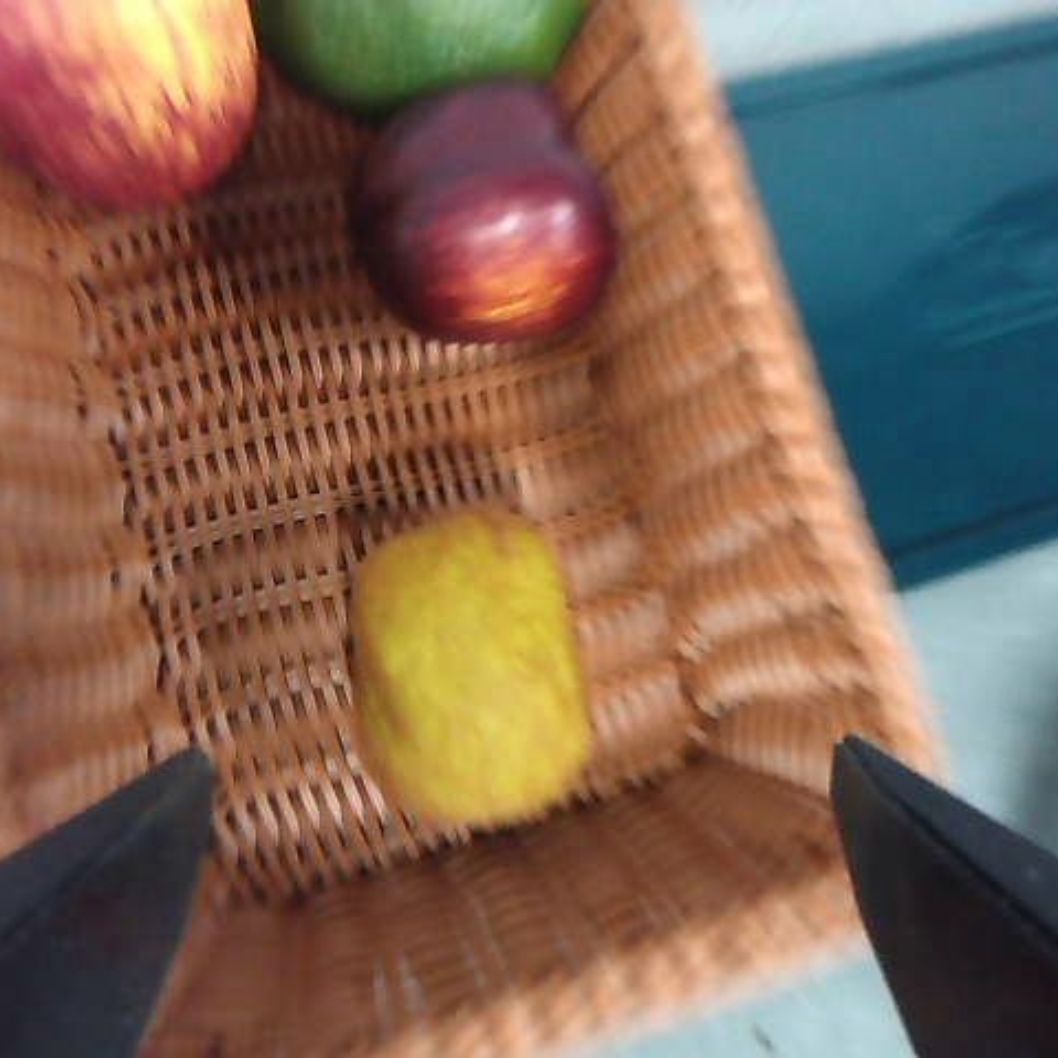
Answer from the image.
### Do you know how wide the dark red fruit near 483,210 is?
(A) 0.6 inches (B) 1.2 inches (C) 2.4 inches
(C)

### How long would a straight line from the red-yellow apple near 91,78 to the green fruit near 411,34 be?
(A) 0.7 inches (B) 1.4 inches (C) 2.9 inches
(C)

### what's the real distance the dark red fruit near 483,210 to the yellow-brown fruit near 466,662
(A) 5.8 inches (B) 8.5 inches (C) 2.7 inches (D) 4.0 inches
(D)

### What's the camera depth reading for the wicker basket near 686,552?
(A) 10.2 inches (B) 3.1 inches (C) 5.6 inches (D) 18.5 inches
(A)

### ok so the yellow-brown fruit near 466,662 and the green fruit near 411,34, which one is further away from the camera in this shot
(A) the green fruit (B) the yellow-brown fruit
(A)

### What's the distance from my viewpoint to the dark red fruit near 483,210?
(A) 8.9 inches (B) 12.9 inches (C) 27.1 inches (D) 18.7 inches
(A)

